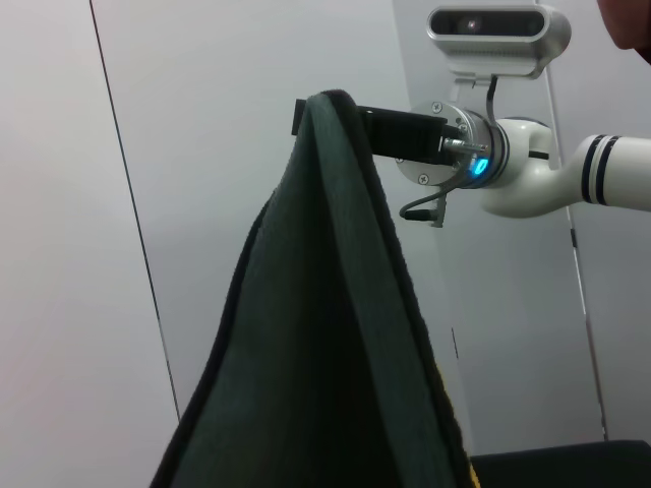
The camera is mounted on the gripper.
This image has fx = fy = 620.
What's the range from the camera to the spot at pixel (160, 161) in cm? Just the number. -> 73.6
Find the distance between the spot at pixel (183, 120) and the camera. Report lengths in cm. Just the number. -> 73.2
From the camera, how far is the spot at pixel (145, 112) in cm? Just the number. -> 72.9
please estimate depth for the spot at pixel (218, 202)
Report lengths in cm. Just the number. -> 74.5
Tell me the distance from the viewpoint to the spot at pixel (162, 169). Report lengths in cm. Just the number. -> 73.7
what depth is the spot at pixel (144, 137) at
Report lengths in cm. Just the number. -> 73.2
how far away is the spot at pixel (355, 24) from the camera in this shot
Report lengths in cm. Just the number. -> 71.9
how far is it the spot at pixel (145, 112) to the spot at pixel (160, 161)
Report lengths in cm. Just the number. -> 5.8
